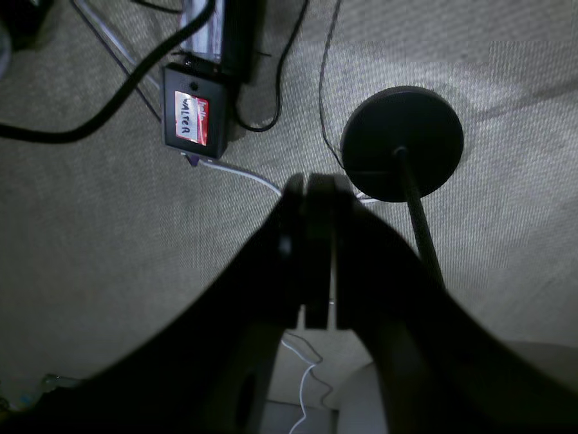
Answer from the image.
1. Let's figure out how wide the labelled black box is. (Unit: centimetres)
About 10.0 centimetres across.
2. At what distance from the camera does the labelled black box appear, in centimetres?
Close to 52.8 centimetres.
